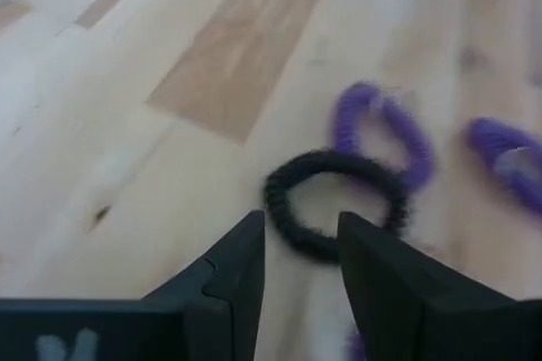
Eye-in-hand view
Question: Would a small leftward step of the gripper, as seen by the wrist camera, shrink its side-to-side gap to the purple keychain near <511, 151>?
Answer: no

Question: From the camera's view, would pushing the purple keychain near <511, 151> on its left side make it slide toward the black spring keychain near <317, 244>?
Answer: no

